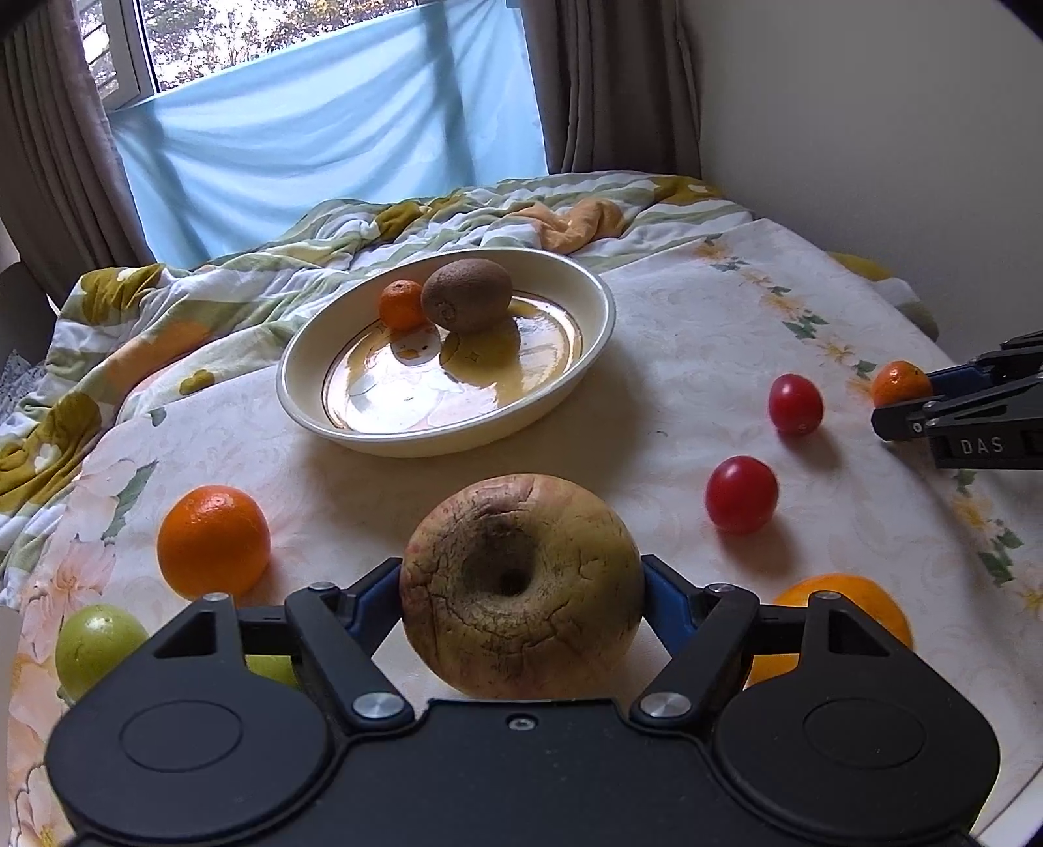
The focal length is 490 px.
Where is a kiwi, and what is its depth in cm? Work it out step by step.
Position in the image: (467, 295)
Endpoints: (422, 306), (512, 287)
Span in pixels = sqrt((512 - 422)**2 + (306 - 287)**2) = 92 px
True span ~ 5.6 cm
Depth = focal length * true span / span in pixels = 490 * 5.6 / 92 = 29.8 cm
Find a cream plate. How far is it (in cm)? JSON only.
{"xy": [582, 361], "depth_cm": 21.7}
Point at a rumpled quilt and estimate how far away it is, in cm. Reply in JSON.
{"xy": [196, 287], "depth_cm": 71.1}
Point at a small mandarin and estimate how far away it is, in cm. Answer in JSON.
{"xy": [403, 303], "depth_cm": 29.4}
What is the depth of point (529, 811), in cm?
4.4
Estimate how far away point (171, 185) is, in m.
1.037
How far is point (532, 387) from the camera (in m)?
0.253
